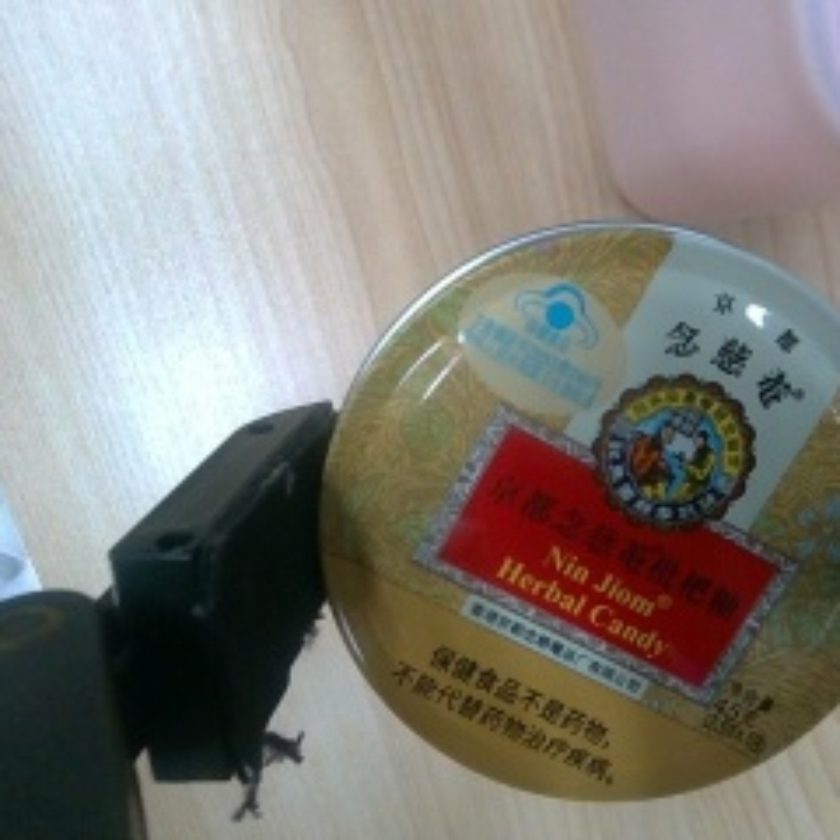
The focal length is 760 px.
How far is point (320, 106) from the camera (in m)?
0.209
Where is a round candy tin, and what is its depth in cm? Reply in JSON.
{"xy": [621, 498], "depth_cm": 8.2}
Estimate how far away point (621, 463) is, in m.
0.082
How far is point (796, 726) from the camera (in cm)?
8.8
